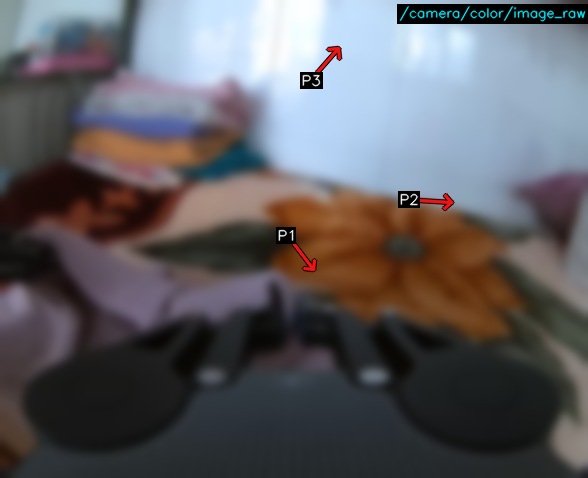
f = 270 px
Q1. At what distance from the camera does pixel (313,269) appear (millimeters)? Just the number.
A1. 391

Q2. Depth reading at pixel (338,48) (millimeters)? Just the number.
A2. 588

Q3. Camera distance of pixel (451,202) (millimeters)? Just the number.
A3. 701

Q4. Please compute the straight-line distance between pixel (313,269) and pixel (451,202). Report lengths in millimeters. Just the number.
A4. 547

